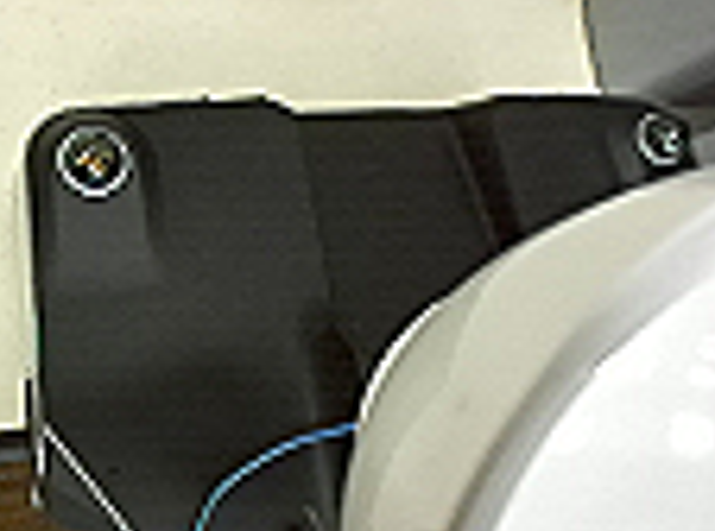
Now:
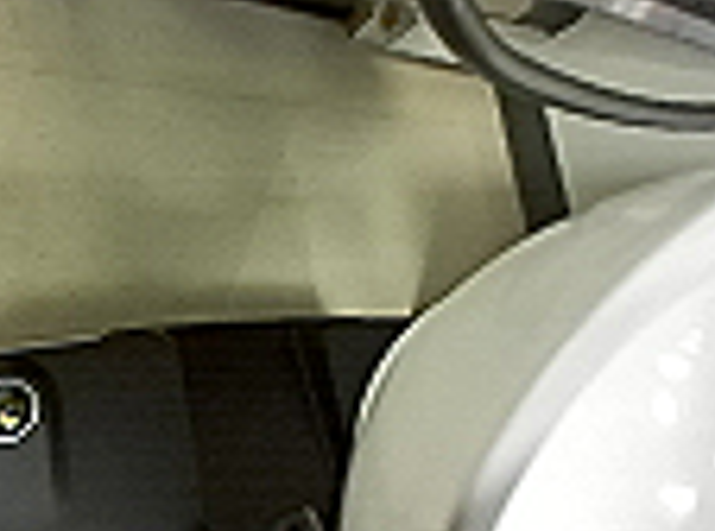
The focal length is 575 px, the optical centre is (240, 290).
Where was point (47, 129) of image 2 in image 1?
out of view
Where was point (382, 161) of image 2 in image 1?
out of view
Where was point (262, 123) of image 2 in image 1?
out of view
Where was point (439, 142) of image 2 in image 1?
out of view
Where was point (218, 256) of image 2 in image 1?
[359, 75]
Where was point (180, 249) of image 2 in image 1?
[314, 68]
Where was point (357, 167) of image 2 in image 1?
out of view
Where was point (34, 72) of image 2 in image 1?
out of view
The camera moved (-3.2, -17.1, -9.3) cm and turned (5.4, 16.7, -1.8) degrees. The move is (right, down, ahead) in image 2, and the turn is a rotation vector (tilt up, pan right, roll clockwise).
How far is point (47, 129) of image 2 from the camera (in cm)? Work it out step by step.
In image 1: out of view, so can't triangulate
Estimated depth ≈ 86.1 cm
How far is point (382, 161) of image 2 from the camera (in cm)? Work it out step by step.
In image 1: out of view, so can't triangulate
Estimated depth ≈ 119.4 cm
